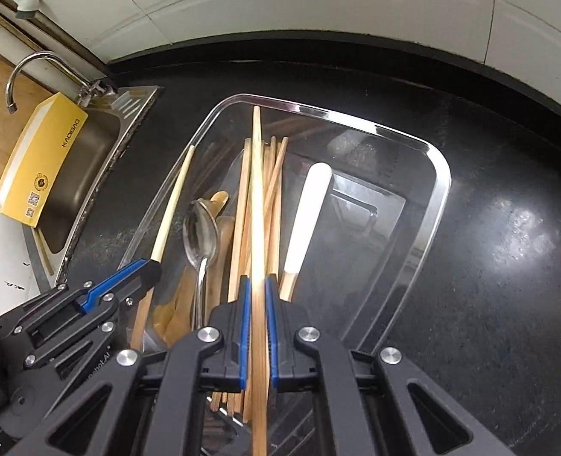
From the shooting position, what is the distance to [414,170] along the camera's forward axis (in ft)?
0.530

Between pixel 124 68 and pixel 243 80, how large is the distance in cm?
41.1

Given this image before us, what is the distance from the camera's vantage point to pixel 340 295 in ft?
0.598

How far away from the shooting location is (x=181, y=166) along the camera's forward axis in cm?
21.4

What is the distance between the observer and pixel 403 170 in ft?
0.564

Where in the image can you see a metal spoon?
[200,235]

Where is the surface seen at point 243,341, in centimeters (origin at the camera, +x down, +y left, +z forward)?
(3.7, 1.2, 8.0)

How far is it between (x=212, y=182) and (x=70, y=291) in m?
0.161

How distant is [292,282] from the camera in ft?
0.619

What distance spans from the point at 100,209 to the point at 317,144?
0.316 m

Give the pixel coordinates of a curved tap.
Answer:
(44, 54)

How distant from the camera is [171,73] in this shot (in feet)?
1.202

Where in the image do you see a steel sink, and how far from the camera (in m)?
(86, 162), 0.384 m

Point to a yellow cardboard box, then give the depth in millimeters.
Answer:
[39, 162], 378 millimeters

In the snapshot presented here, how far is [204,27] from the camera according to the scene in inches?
10.82

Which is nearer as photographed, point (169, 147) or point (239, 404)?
point (239, 404)

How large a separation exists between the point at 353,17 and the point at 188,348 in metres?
0.281

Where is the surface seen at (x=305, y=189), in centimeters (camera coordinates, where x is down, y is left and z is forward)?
(-3.0, -2.0, 20.4)

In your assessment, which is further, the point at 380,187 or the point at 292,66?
the point at 292,66

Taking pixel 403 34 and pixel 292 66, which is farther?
pixel 292 66

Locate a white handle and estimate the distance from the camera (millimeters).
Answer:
[308, 213], 197 millimeters

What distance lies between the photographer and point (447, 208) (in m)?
0.173
